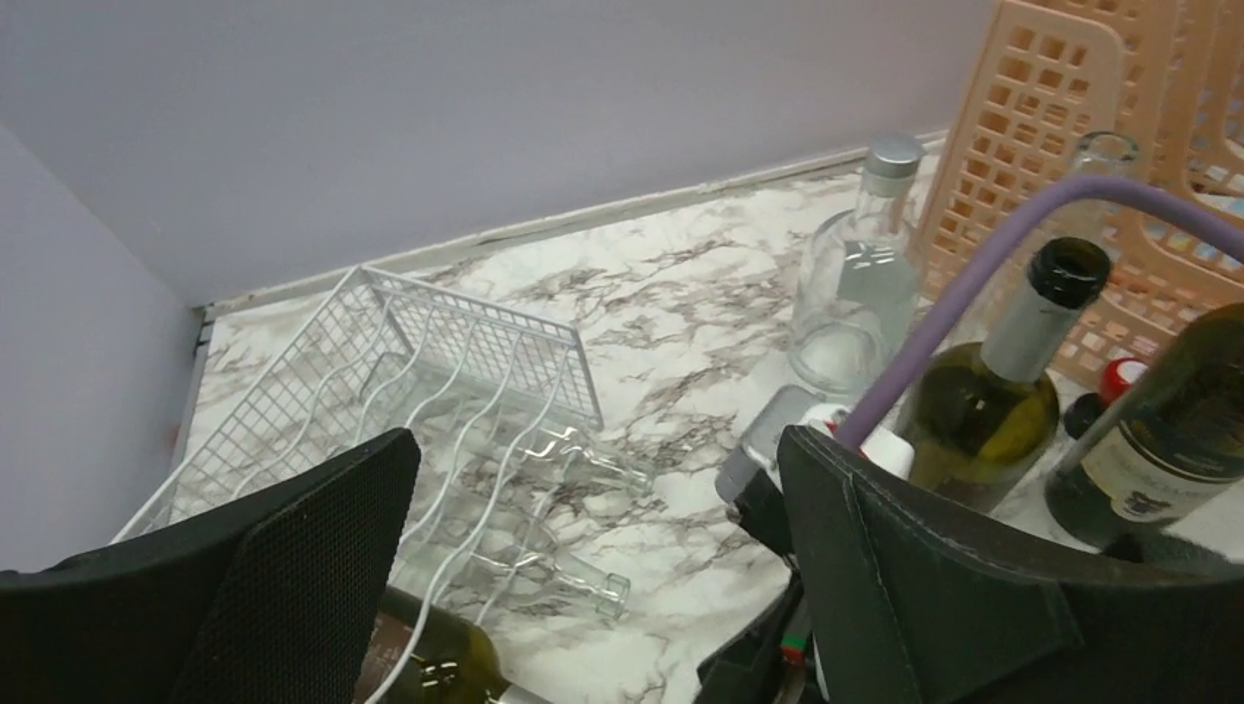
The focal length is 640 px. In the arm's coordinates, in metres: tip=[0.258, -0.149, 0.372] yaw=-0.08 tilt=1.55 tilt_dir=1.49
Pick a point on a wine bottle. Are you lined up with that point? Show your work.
Wine bottle: at (451, 671)
Where the gripper would land if it went straight down: below the picture
Gap right in the picture ~ -0.127 m
Gap up in the picture ~ 0.019 m
Picture right, in the arm's axes = (cos(yaw), sin(yaw)) = (cos(-0.08), sin(-0.08)) = (0.997, -0.080)
Picture up, in the arm's axes = (-sin(yaw), cos(yaw)) = (0.080, 0.997)
Move = gap right * picture right + gap up * picture up = -0.127 * (0.997, -0.080) + 0.019 * (0.080, 0.997) = (-0.125, 0.029) m
Target = tip + move = (0.258, -0.149) + (-0.125, 0.029) = (0.133, -0.120) m
Distance to move = sqrt((-0.125)**2 + 0.029**2) = 0.128 m
Lined up (within 0.02 m)? 0.128 >= 0.02, so no
